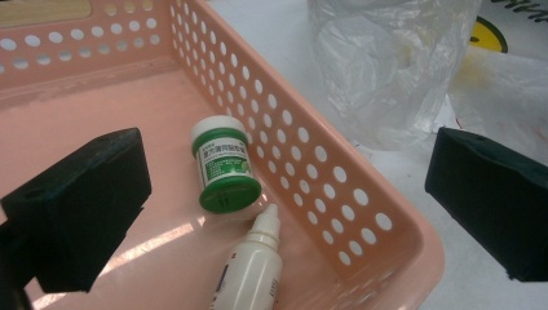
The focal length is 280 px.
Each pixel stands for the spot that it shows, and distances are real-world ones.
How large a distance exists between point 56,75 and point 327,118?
0.785 feet

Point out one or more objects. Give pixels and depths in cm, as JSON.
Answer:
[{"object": "wall", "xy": [361, 194], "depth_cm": 13.4}, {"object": "white dropper bottle", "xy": [252, 271], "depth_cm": 14.3}]

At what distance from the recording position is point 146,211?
0.18m

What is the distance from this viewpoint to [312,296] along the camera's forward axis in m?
0.17

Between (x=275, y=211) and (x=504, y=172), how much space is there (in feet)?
0.42

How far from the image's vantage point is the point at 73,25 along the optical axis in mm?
221

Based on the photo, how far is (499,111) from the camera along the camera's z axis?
310mm

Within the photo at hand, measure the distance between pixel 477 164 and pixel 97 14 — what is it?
27.5 cm

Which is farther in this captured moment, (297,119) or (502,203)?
(297,119)

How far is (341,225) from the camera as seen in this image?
15.4 centimetres

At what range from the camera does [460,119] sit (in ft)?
0.95

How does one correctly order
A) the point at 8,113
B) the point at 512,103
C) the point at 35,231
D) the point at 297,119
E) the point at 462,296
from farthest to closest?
the point at 512,103 > the point at 8,113 > the point at 462,296 > the point at 297,119 > the point at 35,231

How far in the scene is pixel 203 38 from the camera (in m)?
0.21

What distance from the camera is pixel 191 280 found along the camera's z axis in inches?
6.39

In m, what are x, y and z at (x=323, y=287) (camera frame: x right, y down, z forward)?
(0.030, 0.081, 0.171)

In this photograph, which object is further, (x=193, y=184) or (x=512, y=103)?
(x=512, y=103)

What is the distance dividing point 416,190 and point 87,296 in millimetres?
238

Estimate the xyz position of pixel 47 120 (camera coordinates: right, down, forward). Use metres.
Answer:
(-0.175, -0.027, 0.215)
